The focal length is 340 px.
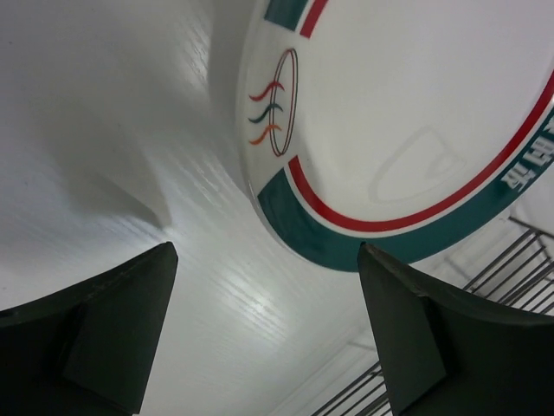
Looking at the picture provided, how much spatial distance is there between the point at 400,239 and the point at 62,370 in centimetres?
18.2

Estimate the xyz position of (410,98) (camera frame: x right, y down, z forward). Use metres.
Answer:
(0.061, -0.051, 0.157)

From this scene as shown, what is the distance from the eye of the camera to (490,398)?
0.204ft

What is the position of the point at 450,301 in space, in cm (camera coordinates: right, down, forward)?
(4.1, 2.2, 8.2)

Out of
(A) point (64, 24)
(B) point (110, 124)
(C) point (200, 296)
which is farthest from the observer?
(C) point (200, 296)

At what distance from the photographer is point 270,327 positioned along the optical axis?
0.744 ft

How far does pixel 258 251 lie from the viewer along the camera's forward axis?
0.181 m

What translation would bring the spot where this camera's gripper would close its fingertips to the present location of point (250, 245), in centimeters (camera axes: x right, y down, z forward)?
(-0.9, 0.1, 2.8)

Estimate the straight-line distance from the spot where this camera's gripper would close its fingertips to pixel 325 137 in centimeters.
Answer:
5.7

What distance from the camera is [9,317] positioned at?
7.1cm

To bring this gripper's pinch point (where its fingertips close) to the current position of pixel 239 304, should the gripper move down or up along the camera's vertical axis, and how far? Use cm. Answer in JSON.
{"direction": "down", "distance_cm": 3.9}

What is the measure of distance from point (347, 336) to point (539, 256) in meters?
0.201

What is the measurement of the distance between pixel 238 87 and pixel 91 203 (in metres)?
0.074

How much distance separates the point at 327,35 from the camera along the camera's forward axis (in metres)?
0.127

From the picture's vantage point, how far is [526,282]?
33.8 centimetres

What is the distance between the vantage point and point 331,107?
14.5 cm

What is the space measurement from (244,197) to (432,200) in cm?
11.8

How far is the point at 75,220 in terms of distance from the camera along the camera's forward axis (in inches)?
5.34

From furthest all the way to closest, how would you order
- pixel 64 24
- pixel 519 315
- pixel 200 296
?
pixel 200 296, pixel 64 24, pixel 519 315

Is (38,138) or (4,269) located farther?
(4,269)

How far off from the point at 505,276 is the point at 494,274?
0.022 meters

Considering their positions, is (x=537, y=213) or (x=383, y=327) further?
(x=537, y=213)

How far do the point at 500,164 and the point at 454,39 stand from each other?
9.3 cm

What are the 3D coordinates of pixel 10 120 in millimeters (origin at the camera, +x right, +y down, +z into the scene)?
(-87, -28, 109)

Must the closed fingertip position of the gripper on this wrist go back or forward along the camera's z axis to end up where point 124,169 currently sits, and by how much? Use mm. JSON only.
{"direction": "back", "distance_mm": 18}

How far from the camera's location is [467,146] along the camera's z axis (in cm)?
18.9

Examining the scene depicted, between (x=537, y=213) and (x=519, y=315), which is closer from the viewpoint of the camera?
(x=519, y=315)
